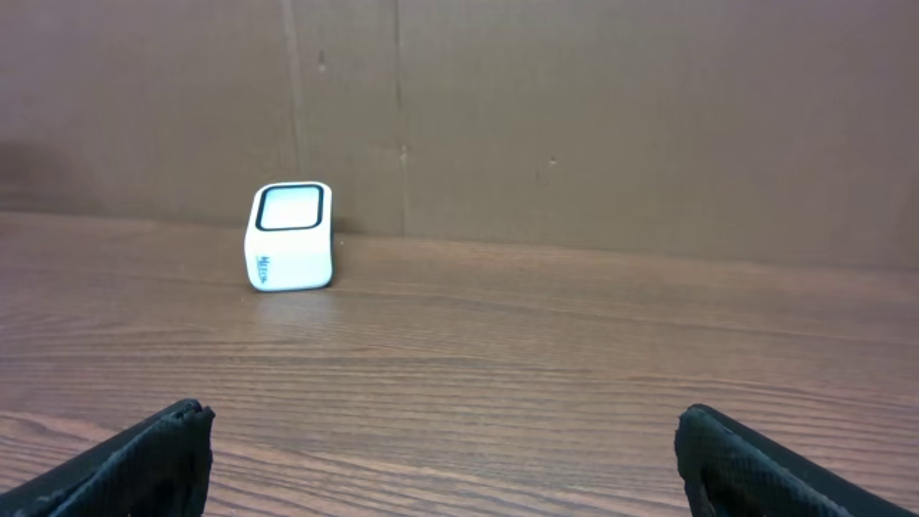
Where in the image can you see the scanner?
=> [292, 236]
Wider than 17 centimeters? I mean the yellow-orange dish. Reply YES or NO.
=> Not in the image.
